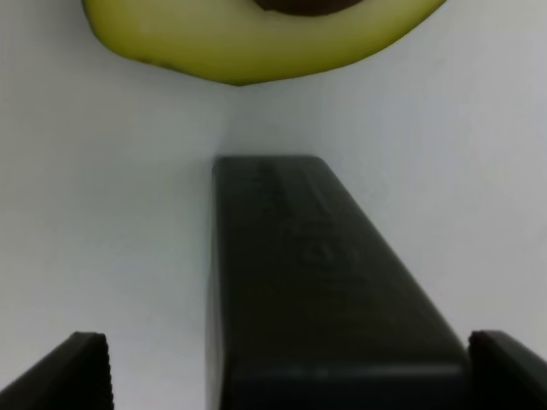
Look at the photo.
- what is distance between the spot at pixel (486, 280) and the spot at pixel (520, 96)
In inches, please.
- 2.2 inches
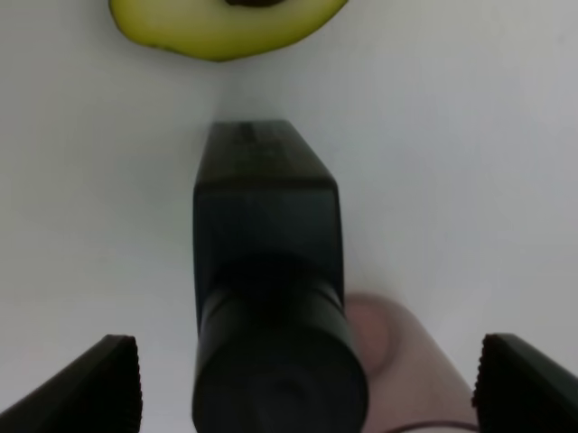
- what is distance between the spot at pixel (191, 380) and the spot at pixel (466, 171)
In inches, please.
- 5.7 inches
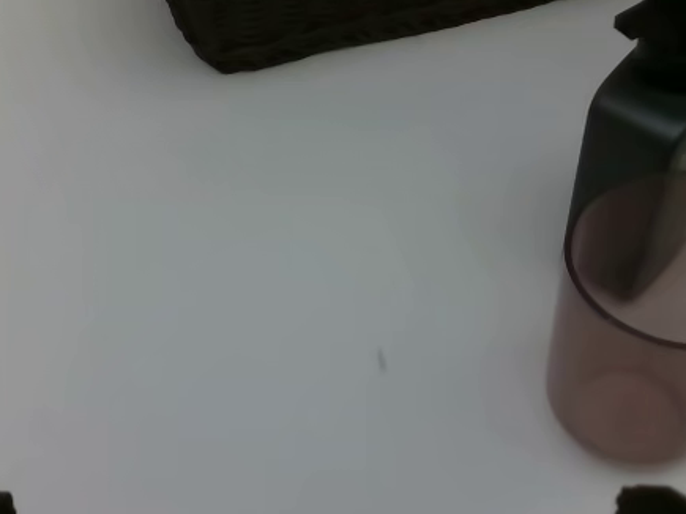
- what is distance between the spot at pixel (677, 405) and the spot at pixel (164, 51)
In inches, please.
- 12.8 inches
